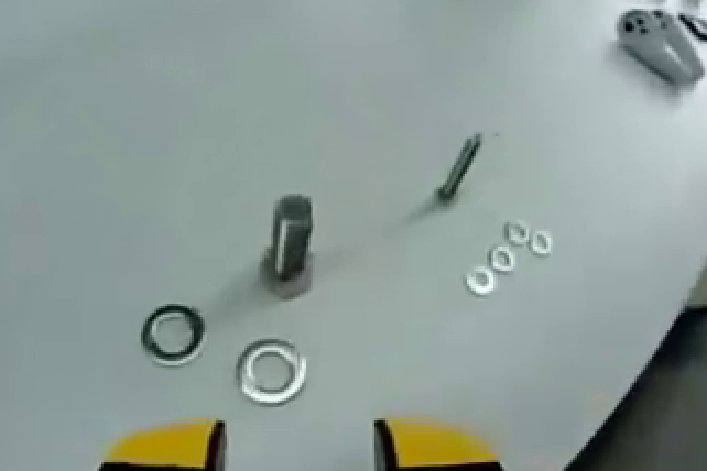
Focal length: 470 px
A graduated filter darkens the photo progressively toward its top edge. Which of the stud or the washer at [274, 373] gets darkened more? The stud
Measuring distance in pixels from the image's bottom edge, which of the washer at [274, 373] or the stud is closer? The washer
